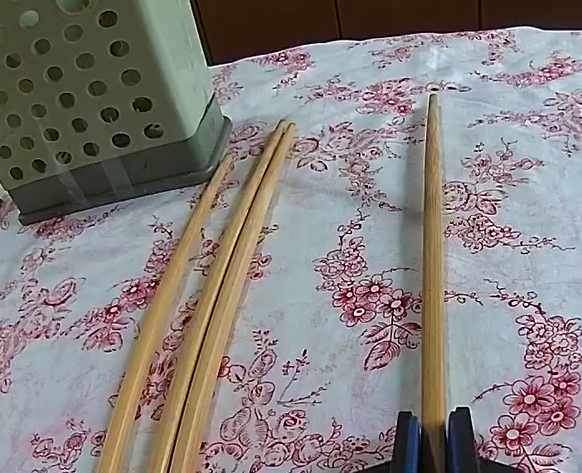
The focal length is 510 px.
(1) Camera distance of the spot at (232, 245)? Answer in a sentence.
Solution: In camera coordinates, the spot at (232, 245) has a depth of 19.8 centimeters.
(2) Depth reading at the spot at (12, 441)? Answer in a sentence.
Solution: Along the camera's viewing axis, the spot at (12, 441) is 16.2 centimeters out.
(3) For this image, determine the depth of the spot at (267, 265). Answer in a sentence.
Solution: The range from the camera to the spot at (267, 265) is 19.1 centimeters.
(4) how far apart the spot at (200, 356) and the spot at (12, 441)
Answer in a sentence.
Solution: The 3D distance between the spot at (200, 356) and the spot at (12, 441) comes to 8.7 centimeters.
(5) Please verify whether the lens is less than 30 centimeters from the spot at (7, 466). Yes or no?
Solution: yes
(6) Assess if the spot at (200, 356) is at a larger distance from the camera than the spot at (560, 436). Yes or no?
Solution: yes
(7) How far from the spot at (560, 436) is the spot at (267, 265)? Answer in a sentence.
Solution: The distance from the spot at (267, 265) to the spot at (560, 436) is 11.8 centimeters.
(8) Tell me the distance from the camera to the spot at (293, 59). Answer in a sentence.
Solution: Seen from the camera, the spot at (293, 59) lies at a depth of 33.5 centimeters.
